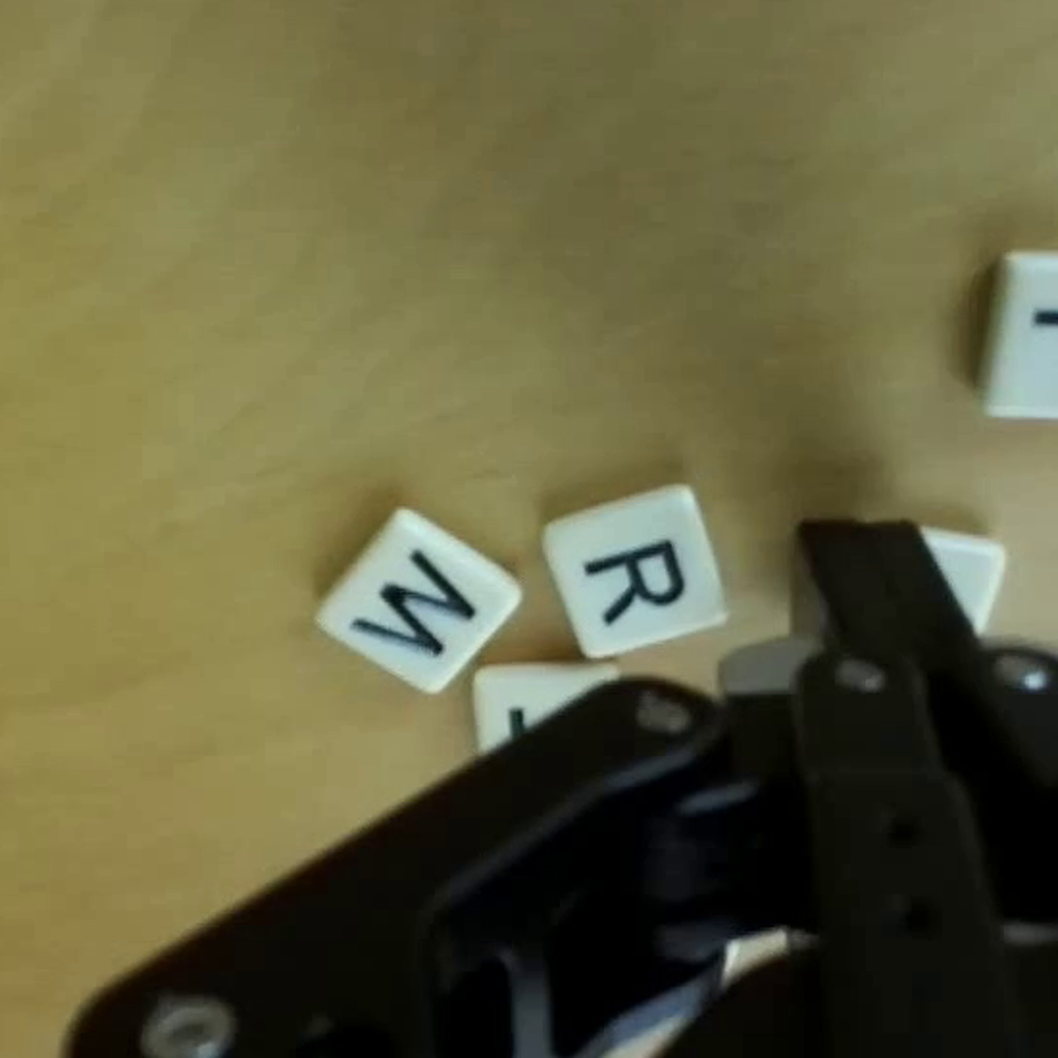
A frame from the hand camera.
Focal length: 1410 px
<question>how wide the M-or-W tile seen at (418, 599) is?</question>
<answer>1.9 centimeters.</answer>
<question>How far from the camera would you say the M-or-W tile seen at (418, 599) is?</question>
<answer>16.7 centimeters.</answer>
